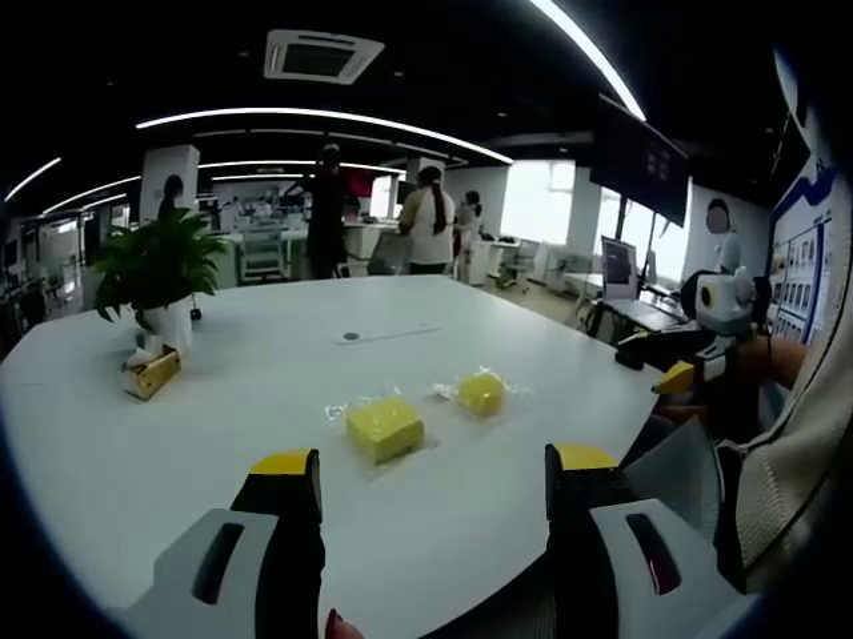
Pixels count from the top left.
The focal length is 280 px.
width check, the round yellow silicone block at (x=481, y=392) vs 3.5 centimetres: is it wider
Yes.

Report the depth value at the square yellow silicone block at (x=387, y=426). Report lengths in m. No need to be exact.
The square yellow silicone block at (x=387, y=426) sits about 0.35 metres away.

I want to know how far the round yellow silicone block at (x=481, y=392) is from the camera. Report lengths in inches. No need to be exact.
That's 18 inches.

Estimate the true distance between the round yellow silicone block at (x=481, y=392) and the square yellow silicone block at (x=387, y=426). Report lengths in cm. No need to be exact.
About 18 centimetres, straight-line.

